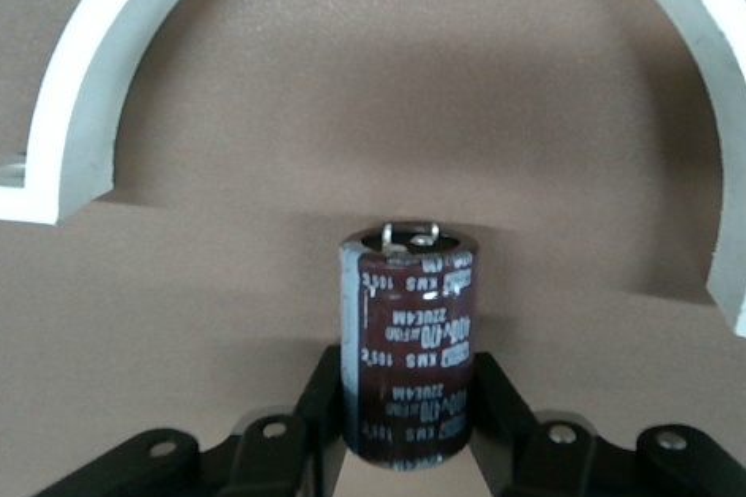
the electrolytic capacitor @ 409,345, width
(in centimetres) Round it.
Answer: 3 centimetres
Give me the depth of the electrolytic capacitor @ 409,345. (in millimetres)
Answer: 122 millimetres
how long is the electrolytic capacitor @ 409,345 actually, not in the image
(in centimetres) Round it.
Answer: 5 centimetres
